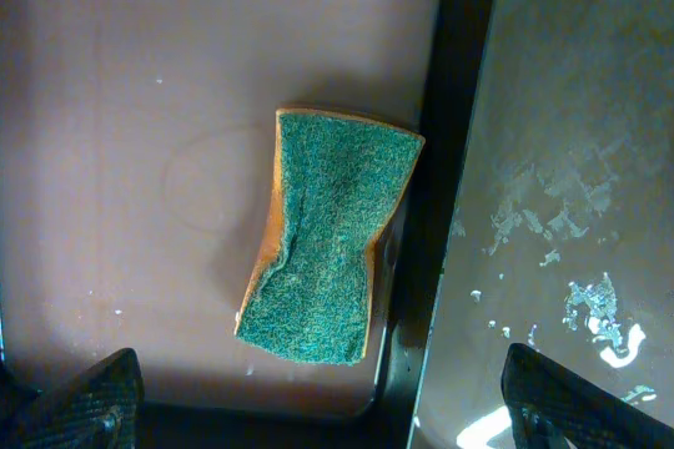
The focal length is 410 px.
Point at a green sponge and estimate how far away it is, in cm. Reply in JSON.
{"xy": [345, 156], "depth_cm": 13.9}
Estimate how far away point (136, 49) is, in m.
0.157
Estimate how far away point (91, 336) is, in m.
0.185
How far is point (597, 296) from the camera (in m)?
0.180
